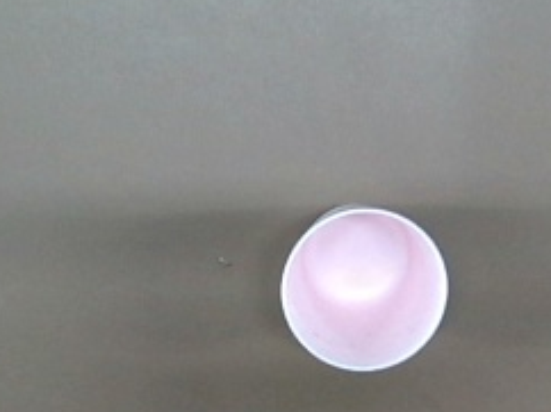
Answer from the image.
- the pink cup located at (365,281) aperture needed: 8.4 cm
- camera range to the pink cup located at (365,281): 48.0 cm
